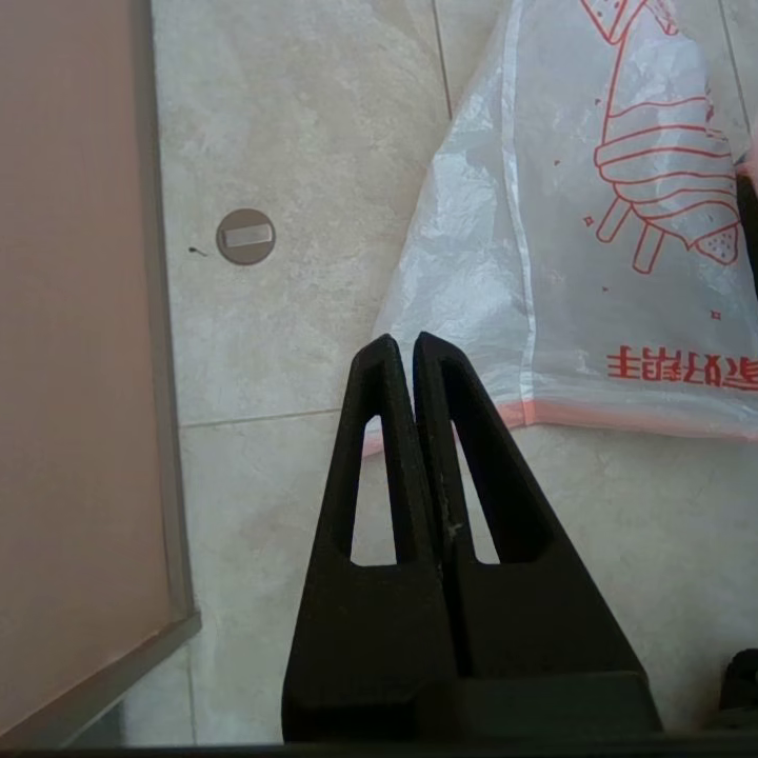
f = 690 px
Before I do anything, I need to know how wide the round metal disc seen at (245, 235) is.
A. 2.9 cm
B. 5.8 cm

B. 5.8 cm

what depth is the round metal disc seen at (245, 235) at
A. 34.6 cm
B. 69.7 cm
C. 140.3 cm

B. 69.7 cm

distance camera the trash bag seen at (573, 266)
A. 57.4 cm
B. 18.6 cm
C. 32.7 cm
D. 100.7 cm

A. 57.4 cm

